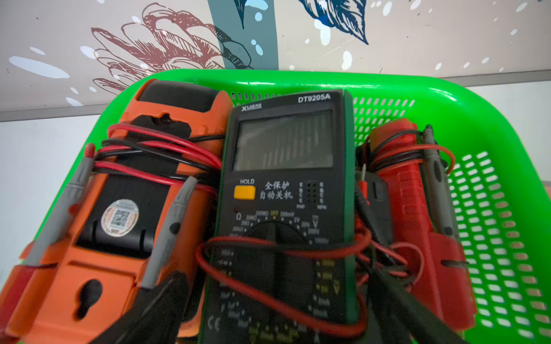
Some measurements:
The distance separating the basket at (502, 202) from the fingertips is 7.7 in.
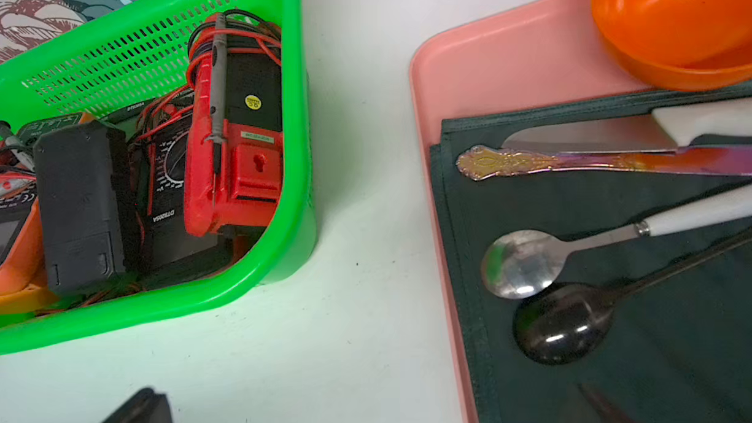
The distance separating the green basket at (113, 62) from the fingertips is 16.5 in.
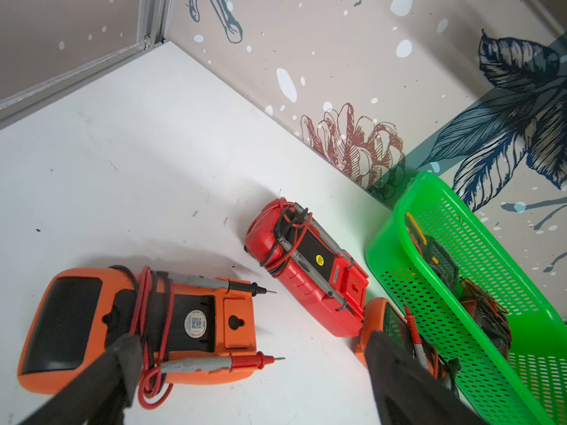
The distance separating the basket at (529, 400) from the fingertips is 15.5 in.
